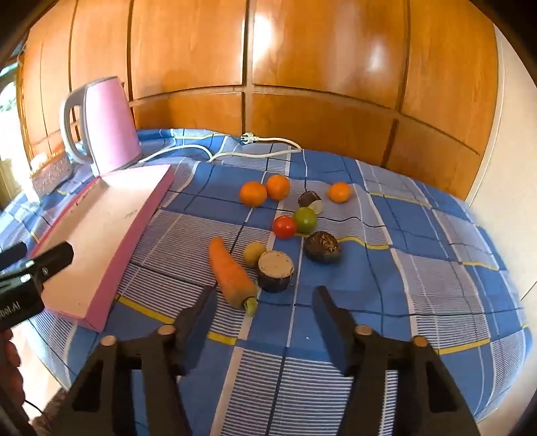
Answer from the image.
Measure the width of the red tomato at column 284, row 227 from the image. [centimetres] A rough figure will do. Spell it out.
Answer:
three centimetres
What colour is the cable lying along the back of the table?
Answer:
White
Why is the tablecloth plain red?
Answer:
The tablecloth isn't plain red; it is mainly blue with a striped check pattern.
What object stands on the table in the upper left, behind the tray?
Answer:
A pink kettle or jug
